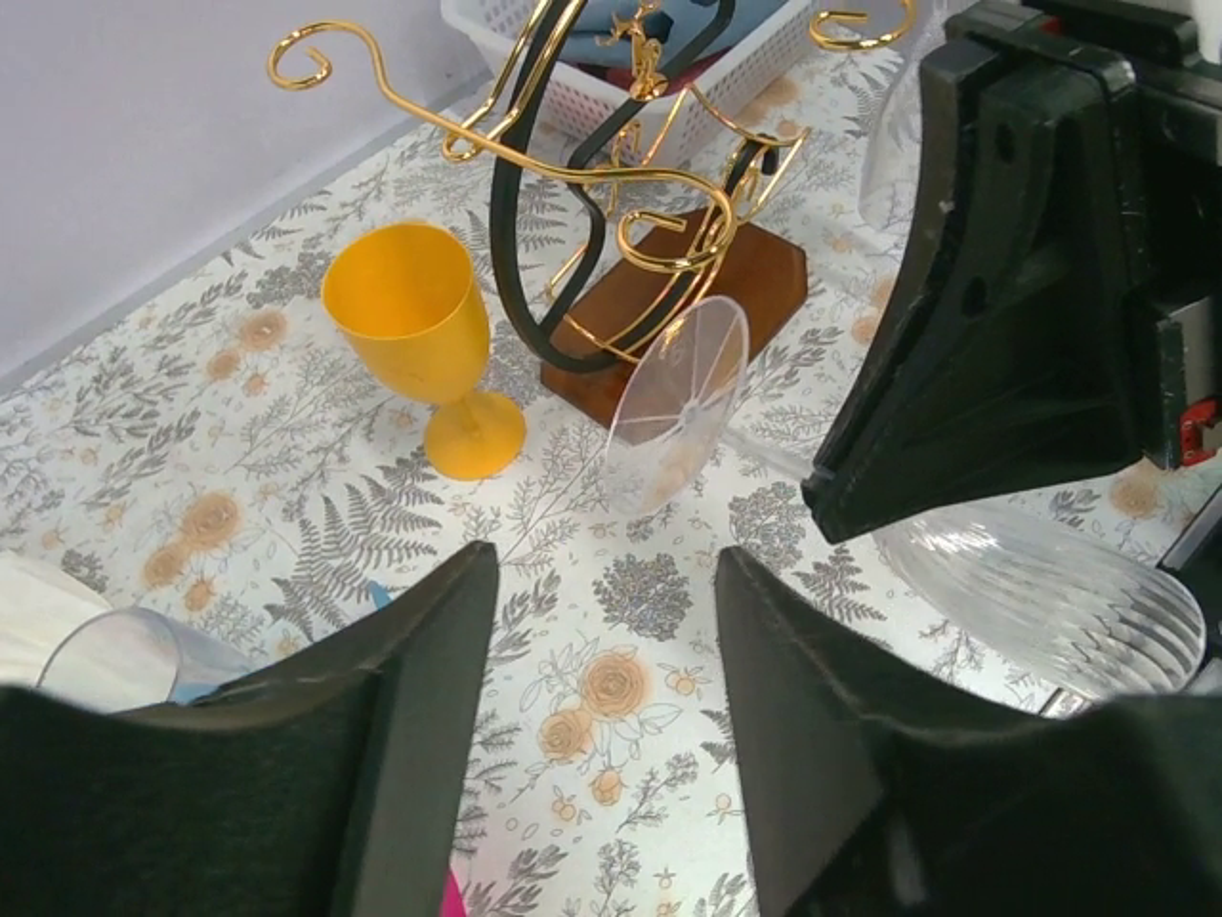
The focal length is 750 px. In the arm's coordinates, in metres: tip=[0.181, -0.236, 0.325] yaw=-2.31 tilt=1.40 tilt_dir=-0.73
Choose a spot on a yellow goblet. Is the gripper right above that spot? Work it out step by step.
Yellow goblet: pixel (401, 291)
Where the gripper would land: (641, 775)
Error right in the image: about -0.133 m
Error up in the image: about 0.254 m
Image right, in the arm's axes = (cos(yaw), sin(yaw)) = (cos(-2.31), sin(-2.31)) = (-0.674, -0.739)
Image up, in the arm's axes = (-sin(yaw), cos(yaw)) = (0.739, -0.674)
Move = error right * image right + error up * image up = -0.133 * (-0.674, -0.739) + 0.254 * (0.739, -0.674) = (0.277, -0.073) m
New position = tip + move = (0.181, -0.236) + (0.277, -0.073) = (0.458, -0.309) m
Distance to move = sqrt(0.277^2 + (-0.073)^2) = 0.286 m
Lined up (within 0.02 m)? 0.286 >= 0.02, so no
